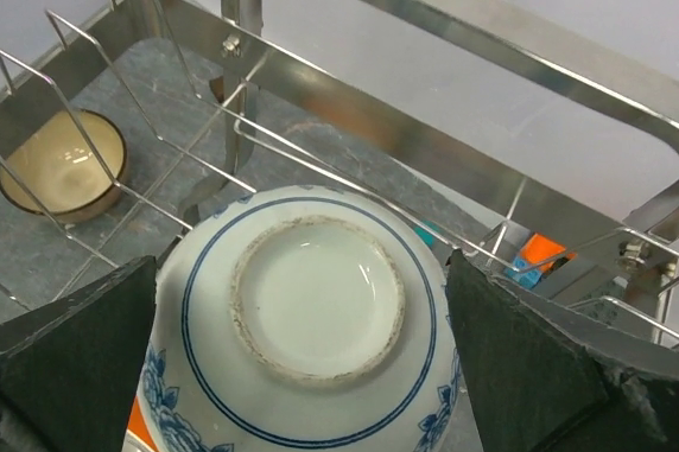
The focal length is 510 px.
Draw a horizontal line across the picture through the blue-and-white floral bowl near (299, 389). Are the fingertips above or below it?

above

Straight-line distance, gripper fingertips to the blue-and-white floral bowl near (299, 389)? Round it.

3 centimeters

